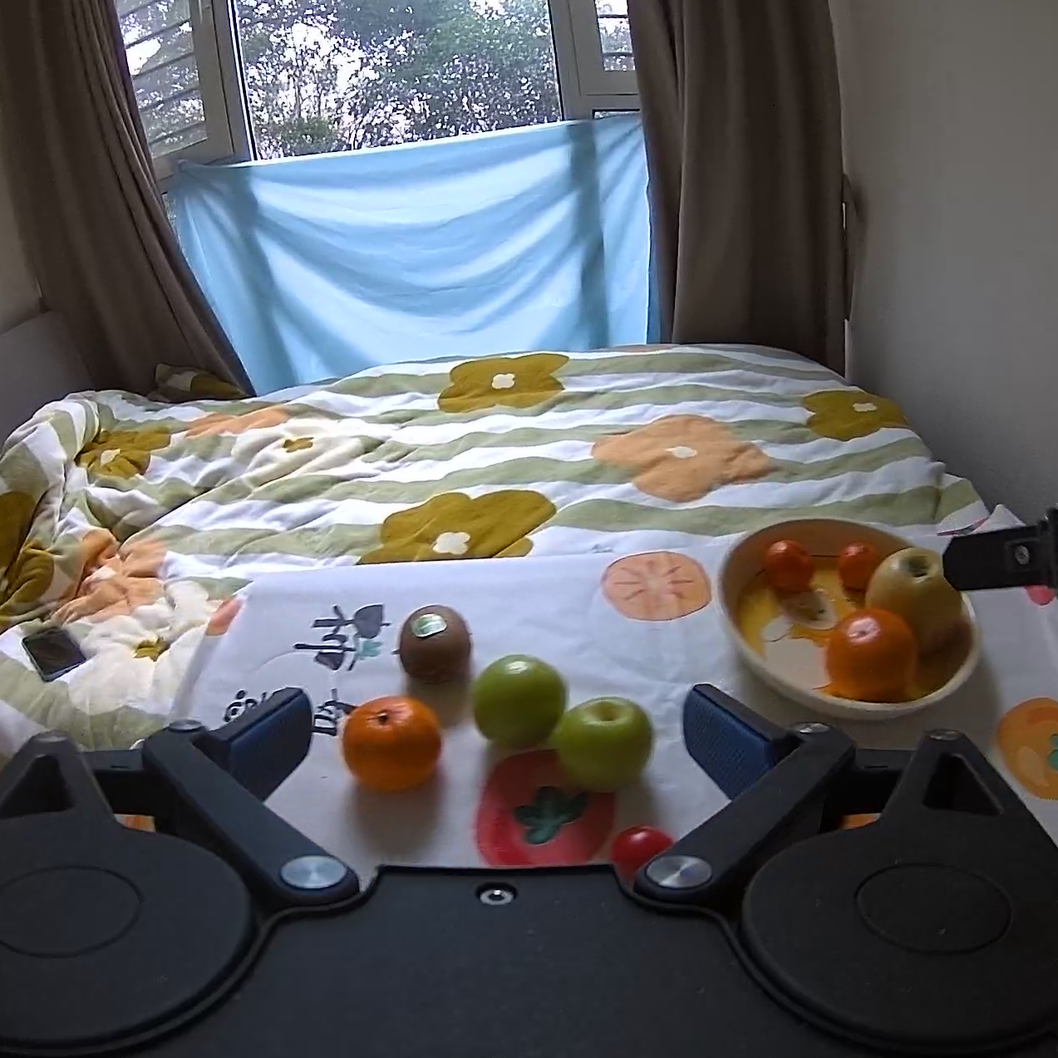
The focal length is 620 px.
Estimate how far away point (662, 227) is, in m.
1.372
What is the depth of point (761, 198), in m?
1.245
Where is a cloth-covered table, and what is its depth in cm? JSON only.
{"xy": [673, 592], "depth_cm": 44.7}
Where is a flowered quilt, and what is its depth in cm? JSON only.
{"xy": [507, 451], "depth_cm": 103.6}
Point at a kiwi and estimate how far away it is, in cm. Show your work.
Position in the image: (435, 656)
Opposite edges: (434, 605), (434, 683)
Span in pixels = 683 − 605 = 78 px
True span ≈ 5.2 cm
Depth = focal length × true span / span in pixels = 620 × 5.2 / 78 = 41.3 cm
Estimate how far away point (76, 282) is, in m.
1.343
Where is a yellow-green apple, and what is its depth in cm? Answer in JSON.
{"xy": [914, 597], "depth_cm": 32.8}
